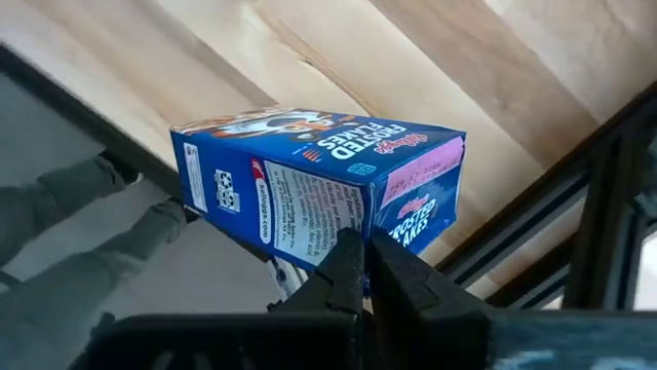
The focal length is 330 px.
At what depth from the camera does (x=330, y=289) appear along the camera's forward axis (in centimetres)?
6.6

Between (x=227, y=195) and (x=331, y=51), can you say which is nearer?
(x=227, y=195)

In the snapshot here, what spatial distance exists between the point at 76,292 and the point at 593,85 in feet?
2.94

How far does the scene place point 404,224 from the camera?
0.12 m

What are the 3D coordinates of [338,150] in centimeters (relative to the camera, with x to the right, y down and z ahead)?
(0.1, -1.3, 12.5)

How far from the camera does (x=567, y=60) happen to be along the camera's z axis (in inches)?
8.41

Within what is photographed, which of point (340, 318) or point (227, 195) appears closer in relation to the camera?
point (340, 318)

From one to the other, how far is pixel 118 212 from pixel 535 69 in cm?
121.7

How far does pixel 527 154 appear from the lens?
0.24m

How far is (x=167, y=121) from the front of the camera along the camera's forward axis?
0.819ft

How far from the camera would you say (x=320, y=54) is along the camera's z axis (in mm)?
224

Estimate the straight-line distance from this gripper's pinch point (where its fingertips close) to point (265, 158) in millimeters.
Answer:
48

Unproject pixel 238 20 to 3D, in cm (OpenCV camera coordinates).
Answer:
(-6.4, -10.9, 21.9)

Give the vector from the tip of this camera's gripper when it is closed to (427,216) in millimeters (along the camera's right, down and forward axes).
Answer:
(26, -6, 23)

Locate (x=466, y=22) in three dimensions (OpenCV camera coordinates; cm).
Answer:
(8.2, -10.3, 20.9)

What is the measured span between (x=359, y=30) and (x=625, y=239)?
197 mm

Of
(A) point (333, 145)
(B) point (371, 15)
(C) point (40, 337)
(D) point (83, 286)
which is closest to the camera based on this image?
(A) point (333, 145)

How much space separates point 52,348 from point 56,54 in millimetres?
578

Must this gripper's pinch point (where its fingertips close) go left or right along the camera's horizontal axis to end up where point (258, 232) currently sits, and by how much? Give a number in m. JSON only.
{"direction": "left", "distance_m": 0.043}

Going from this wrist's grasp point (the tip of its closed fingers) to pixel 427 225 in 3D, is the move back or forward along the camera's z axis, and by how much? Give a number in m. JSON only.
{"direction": "forward", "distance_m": 0.025}

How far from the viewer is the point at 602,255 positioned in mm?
180

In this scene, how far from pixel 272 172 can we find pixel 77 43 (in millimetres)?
214

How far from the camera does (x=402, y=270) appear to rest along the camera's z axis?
74mm

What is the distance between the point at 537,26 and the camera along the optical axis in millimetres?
207

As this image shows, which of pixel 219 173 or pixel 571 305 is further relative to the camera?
pixel 571 305

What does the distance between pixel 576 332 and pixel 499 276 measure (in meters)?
0.27

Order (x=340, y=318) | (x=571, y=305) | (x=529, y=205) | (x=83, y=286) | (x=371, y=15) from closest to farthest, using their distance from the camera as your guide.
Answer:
(x=340, y=318) → (x=571, y=305) → (x=371, y=15) → (x=529, y=205) → (x=83, y=286)
